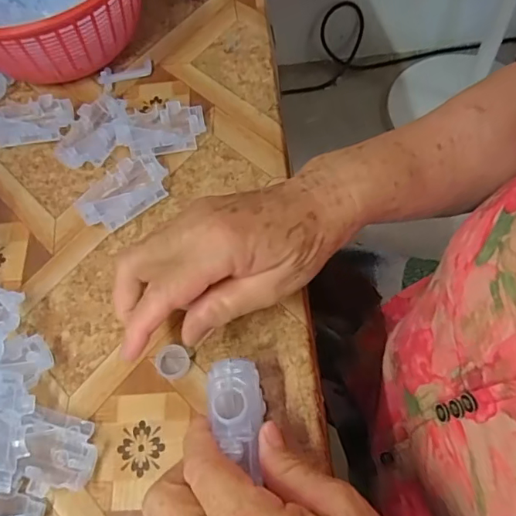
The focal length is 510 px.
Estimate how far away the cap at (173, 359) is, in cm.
31.7
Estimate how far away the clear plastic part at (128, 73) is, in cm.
44.5
